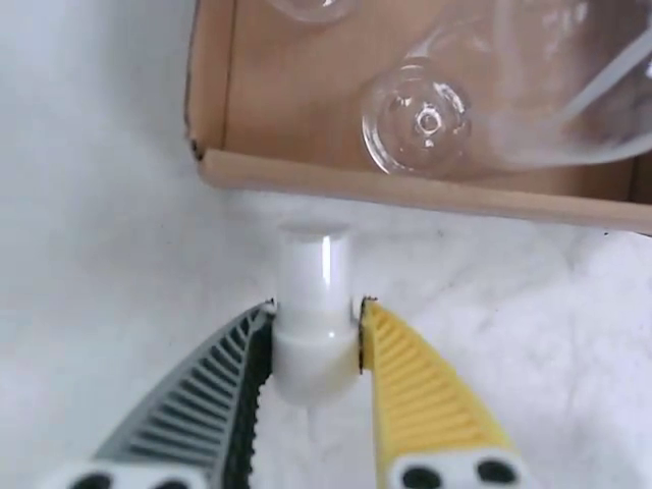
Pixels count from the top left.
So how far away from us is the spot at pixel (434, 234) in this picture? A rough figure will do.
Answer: It's 0.17 m away.
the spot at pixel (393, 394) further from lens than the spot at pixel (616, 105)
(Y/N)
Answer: N
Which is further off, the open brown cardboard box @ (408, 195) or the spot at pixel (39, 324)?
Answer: Farther: the spot at pixel (39, 324)
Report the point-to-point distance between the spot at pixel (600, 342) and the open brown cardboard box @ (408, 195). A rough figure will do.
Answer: Looks like 0.11 m.
